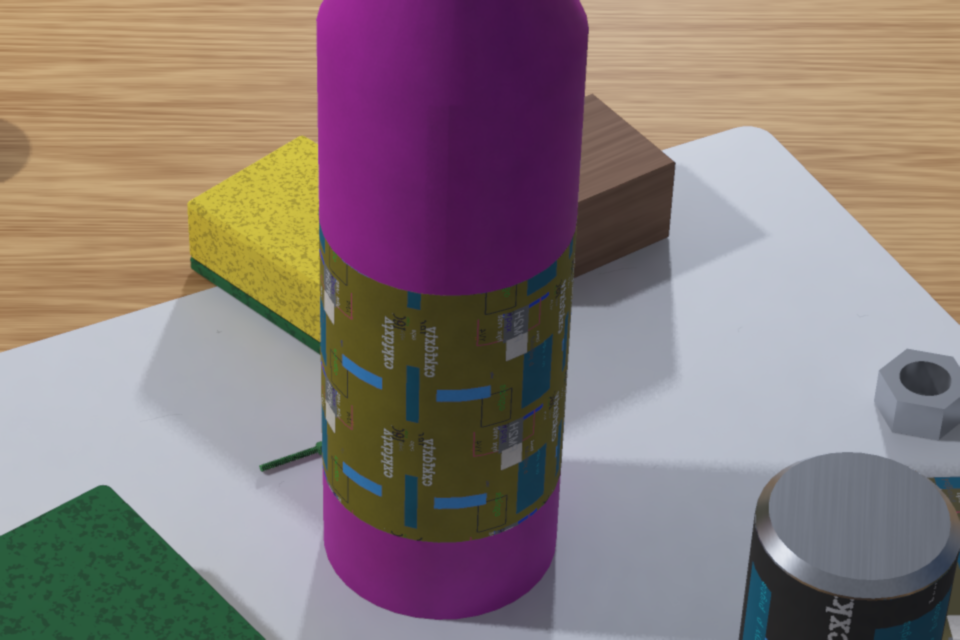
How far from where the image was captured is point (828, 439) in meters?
1.095

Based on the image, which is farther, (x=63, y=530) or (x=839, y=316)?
(x=839, y=316)

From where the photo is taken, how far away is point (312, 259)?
1.114m

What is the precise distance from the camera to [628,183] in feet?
3.775

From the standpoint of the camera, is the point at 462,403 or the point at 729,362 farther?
the point at 729,362

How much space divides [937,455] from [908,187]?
0.172 m

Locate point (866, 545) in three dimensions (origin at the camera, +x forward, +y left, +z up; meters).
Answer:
(0.879, -0.122, -0.071)

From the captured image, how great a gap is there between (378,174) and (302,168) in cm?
27.2

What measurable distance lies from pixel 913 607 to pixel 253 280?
36.0 centimetres

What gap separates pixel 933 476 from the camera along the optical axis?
1.081 m

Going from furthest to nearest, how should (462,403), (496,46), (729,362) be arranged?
(729,362) → (462,403) → (496,46)

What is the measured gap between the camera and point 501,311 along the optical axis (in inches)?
36.41

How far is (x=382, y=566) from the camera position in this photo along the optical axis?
1.006 metres

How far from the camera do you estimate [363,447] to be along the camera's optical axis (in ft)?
3.193

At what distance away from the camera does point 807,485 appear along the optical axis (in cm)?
89.9

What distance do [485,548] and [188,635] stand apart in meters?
0.114

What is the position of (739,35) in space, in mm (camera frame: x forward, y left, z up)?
(1305, -122, 133)
